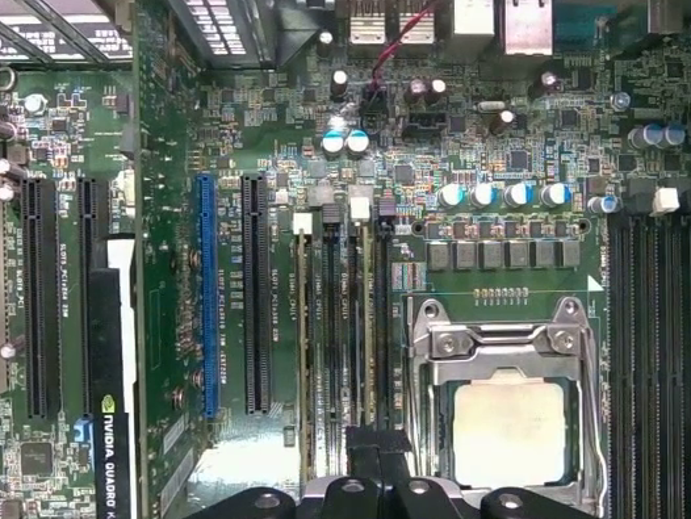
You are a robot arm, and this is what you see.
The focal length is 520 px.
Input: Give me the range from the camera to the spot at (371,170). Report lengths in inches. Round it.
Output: Its depth is about 8 in.
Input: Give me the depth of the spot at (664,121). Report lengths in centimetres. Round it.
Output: 21 cm, roughly.
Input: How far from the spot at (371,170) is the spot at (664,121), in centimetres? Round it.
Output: Looks like 12 cm.
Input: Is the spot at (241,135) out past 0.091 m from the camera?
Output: Yes.
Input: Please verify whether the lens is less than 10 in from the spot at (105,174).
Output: Yes.
